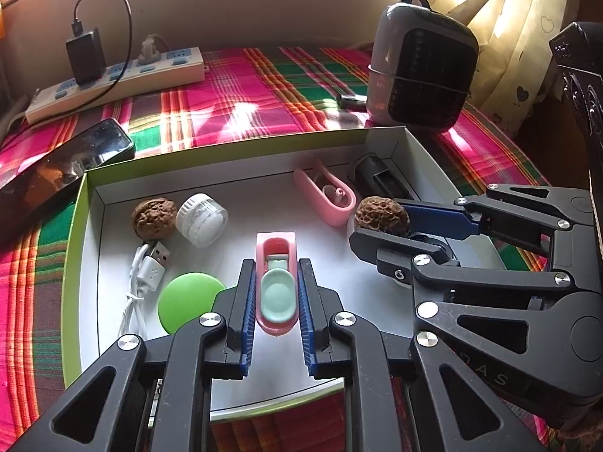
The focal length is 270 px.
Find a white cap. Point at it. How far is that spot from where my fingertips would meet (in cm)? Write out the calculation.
Where the fingertips would meet: at (274, 268), depth ≈ 13.1 cm
White cap: at (202, 220), depth ≈ 14.1 cm
Forward = object depth − fingertip depth = 14.1 − 13.1 = 1.0 cm
Right of the fingertips ≈ -3.9 cm
Down from the fingertips ≈ -2.3 cm
Distance = √(forward² + right² + down²) = √(1.0² + (-3.9)² + (-2.3)²) = 4.6 cm
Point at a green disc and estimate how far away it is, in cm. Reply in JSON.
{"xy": [188, 306], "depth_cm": 10.2}
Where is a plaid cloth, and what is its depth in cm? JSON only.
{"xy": [258, 95], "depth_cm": 28.4}
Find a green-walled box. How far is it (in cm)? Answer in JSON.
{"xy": [77, 234], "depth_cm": 11.9}
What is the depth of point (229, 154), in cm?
17.0
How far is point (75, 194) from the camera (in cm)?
17.3
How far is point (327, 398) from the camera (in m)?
0.105
